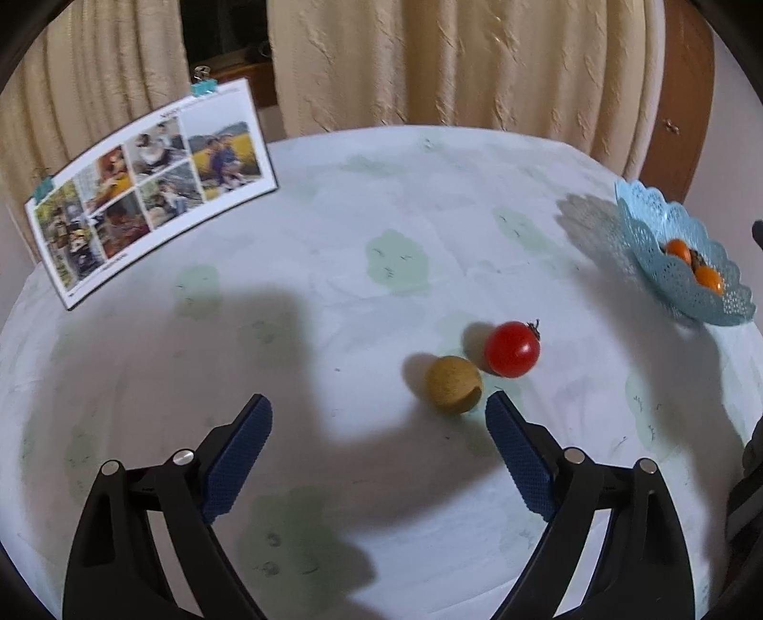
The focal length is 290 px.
- the tan round fruit at (454,382) - width: 2.5 centimeters
